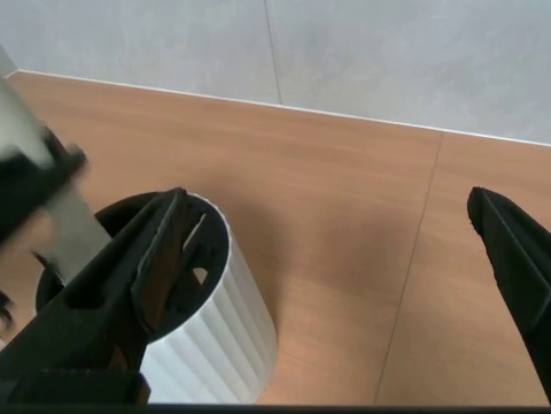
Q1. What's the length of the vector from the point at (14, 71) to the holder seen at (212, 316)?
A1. ~105.3cm

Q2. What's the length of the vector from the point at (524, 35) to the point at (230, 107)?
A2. ~51.3cm

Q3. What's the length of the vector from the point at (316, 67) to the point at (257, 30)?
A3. ~11.3cm

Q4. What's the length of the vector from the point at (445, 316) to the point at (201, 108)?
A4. ~60.0cm

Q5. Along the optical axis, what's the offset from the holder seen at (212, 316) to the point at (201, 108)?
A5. ~50.4cm

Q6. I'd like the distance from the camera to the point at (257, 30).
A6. ~62.1cm

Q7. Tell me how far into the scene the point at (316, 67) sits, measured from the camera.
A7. ~62.4cm

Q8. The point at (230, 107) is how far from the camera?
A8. ~76.5cm

